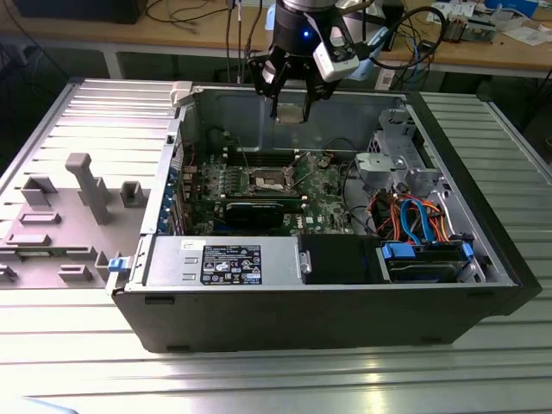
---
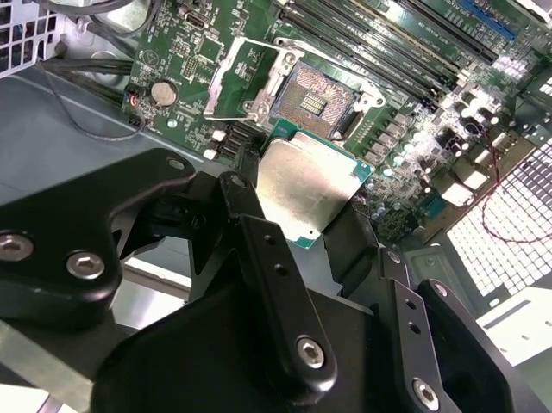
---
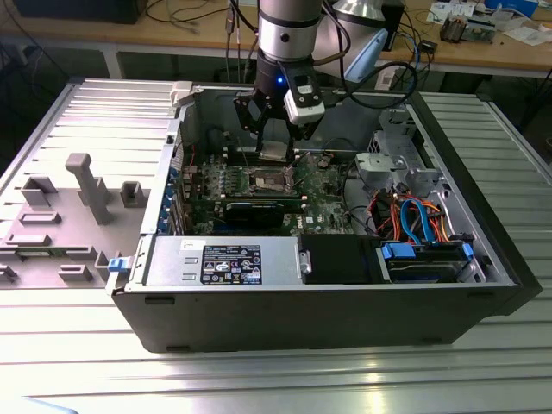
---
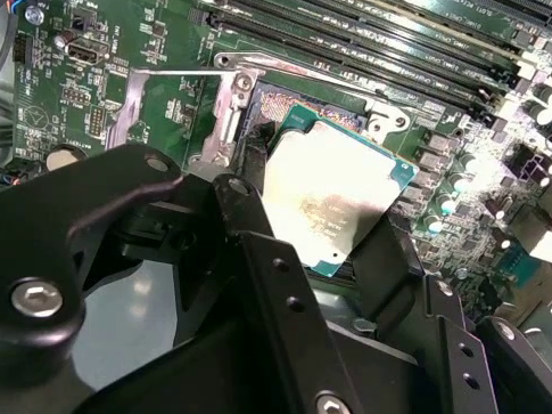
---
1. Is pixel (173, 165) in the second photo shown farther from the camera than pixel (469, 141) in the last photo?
no
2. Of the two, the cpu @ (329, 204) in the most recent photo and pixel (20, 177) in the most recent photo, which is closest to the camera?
cpu @ (329, 204) in the most recent photo
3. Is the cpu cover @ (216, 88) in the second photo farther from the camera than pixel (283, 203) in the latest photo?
yes
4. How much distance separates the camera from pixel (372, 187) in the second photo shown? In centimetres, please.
32.8
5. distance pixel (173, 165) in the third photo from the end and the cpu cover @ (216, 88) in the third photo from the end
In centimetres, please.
13.9
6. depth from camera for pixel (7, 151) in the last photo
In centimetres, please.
26.4
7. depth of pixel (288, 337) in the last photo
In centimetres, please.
7.2
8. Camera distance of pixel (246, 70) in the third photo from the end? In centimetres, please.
27.2
